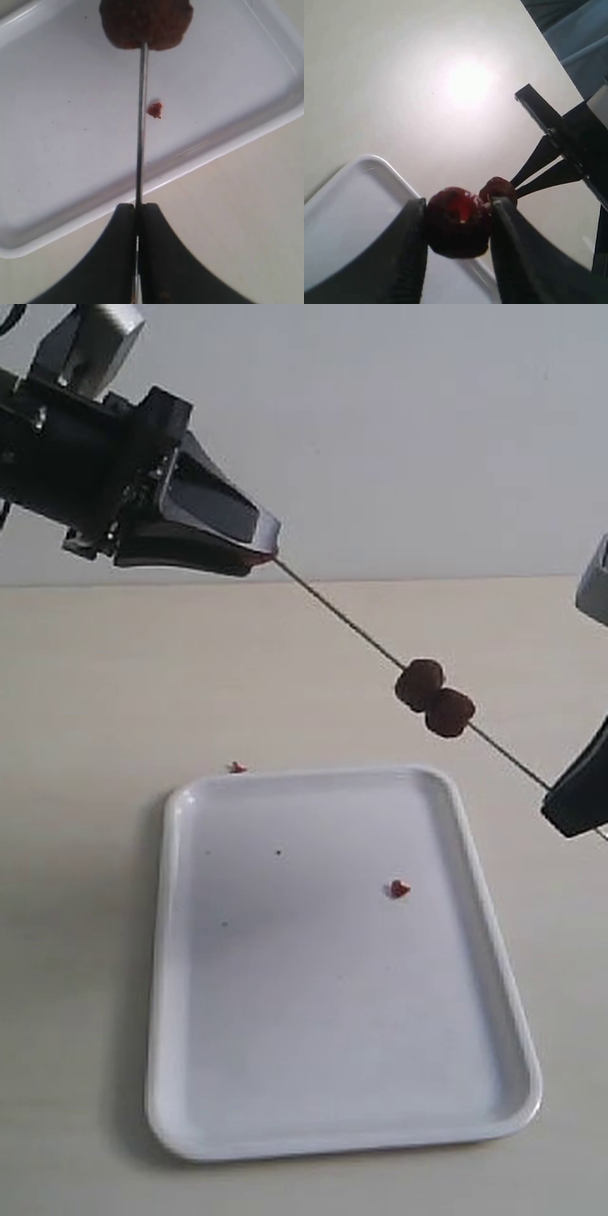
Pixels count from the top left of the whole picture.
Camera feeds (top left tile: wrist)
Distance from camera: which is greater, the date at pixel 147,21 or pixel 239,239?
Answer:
Pixel 239,239.
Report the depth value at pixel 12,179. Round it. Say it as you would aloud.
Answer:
Twenty-four centimetres.
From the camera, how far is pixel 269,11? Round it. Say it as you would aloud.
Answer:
Twenty-two centimetres.
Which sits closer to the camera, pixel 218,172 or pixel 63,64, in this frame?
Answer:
Pixel 218,172.
